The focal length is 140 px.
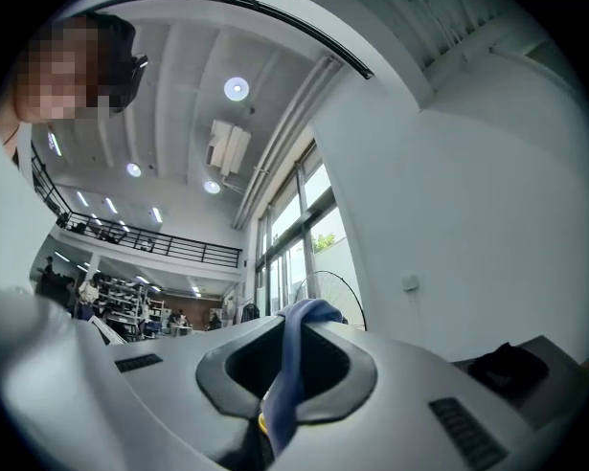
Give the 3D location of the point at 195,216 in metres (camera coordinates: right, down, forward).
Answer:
(-3.834, -0.766, 4.990)

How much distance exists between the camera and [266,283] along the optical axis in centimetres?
323.4

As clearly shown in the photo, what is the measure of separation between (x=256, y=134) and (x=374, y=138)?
375.1cm

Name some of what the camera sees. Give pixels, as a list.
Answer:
- pale blue-white garment (279, 397)

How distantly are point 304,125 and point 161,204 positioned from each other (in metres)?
5.582

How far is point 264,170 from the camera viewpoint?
12.706ft

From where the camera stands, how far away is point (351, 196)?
1.326 metres

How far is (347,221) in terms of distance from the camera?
130.7cm

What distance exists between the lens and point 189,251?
4.364 m

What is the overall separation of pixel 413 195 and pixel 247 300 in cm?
409.6

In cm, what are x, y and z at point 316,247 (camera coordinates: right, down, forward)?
(33.6, 18.2, 217.4)

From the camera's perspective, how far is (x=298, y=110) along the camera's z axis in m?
2.591

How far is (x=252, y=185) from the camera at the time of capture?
4.263 m

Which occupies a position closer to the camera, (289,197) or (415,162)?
(415,162)

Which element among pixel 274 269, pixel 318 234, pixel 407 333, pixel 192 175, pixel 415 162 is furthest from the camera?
pixel 192 175

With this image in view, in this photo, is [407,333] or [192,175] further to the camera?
[192,175]

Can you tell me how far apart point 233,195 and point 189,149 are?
7.677 feet

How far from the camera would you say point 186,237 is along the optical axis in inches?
176.25
